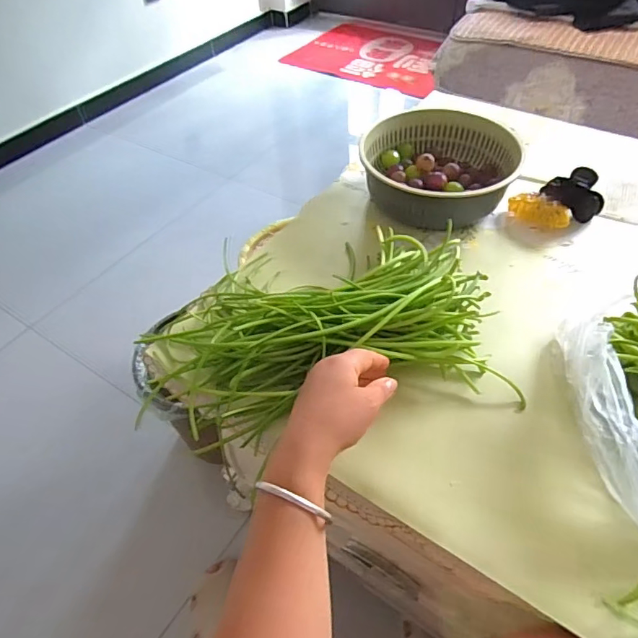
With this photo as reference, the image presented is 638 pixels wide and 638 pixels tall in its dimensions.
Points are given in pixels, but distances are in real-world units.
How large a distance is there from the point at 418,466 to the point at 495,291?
25.9cm

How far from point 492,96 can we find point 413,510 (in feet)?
4.013

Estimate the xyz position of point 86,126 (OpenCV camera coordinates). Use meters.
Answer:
(-1.025, -0.849, 2.113)

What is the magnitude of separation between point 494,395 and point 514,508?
0.114 meters

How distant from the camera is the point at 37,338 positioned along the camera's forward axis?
1211 mm

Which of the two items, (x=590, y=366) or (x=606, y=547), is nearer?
(x=606, y=547)

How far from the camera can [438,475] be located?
1.445 feet

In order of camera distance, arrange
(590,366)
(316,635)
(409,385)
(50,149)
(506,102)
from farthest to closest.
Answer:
(50,149) > (506,102) > (409,385) > (590,366) > (316,635)

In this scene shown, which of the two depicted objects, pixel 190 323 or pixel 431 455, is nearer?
pixel 431 455

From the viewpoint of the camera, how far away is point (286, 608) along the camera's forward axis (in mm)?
310

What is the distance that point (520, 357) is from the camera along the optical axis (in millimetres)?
534

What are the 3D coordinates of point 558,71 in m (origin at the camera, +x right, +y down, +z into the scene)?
(0.607, -0.626, 1.211)

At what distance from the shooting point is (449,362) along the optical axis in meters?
0.503

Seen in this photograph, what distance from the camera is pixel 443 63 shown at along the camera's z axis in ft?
4.334

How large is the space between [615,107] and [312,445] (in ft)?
4.047

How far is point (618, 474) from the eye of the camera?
40.2 cm

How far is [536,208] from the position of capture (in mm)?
659

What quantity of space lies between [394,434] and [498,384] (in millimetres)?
123

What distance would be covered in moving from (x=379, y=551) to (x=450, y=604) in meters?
0.105

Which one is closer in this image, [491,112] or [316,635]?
[316,635]

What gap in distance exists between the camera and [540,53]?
122.1cm

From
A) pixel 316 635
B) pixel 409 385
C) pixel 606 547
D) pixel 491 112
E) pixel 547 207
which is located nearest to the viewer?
pixel 316 635

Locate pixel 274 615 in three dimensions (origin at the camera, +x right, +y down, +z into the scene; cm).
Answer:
(-2.8, 19.0, 30.5)
